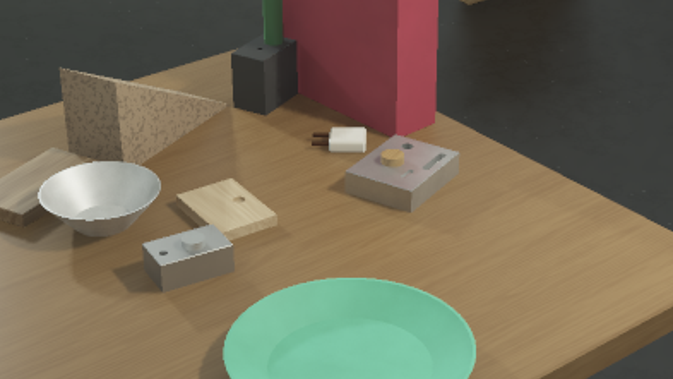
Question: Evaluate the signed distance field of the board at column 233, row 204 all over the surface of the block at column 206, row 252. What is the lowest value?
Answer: about 10 mm

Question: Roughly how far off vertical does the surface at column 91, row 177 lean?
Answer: about 39°

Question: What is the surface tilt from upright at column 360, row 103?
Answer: about 0°

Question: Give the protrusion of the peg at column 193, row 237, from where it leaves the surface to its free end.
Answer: about 7 mm

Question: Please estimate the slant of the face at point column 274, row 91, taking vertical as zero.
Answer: about 0°

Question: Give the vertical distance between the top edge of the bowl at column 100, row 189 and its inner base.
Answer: about 31 mm

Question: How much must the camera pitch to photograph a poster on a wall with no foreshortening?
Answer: about 29°

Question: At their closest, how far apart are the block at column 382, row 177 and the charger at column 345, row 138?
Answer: about 27 mm

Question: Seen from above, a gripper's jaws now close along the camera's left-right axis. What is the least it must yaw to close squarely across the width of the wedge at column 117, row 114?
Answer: about 31°

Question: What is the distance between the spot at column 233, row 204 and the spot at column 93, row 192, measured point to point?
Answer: about 134 mm

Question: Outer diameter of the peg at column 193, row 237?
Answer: about 20 mm

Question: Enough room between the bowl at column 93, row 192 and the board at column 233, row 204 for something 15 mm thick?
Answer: yes

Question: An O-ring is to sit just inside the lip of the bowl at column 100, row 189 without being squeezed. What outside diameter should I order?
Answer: about 106 mm

